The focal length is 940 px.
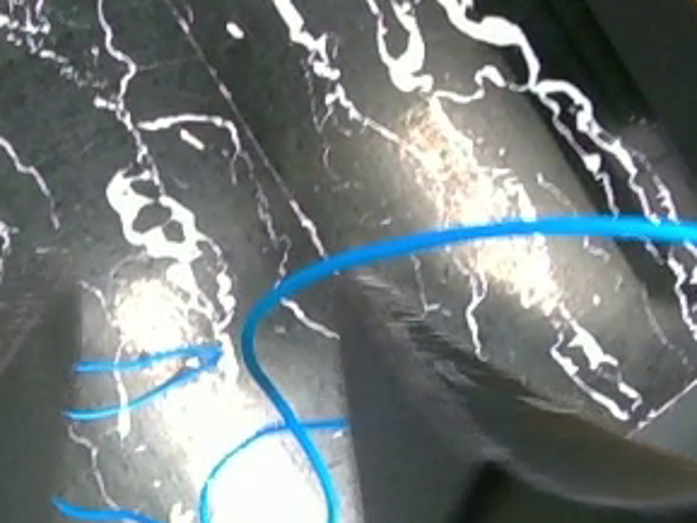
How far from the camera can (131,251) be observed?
1.169 feet

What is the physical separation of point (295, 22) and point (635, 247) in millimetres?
177

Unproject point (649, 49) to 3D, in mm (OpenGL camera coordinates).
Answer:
(121, 87, -392)

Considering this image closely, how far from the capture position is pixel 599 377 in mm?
416

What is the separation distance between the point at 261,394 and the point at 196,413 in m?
0.026

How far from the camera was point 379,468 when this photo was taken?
113 mm

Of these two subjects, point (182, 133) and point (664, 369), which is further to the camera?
point (664, 369)

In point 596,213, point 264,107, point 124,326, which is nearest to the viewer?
point 124,326

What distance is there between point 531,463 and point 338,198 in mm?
313

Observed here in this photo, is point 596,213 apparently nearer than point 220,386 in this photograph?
No

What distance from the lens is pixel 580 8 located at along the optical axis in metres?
0.431

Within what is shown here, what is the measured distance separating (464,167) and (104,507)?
0.199 meters

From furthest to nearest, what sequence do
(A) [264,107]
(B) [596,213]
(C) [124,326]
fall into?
(B) [596,213]
(A) [264,107]
(C) [124,326]

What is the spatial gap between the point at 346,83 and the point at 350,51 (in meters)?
0.014

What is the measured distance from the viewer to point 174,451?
1.165 feet

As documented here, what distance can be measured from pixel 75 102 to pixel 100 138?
1.7 cm

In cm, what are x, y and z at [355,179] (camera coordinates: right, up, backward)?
(0.2, 3.4, -38.9)

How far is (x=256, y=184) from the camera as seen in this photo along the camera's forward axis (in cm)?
37.5

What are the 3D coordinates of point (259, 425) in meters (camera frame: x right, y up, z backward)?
(-0.035, -0.062, -0.366)

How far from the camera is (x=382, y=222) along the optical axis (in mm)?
391

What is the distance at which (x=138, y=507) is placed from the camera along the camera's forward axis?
0.349m

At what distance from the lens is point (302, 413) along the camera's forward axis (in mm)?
373
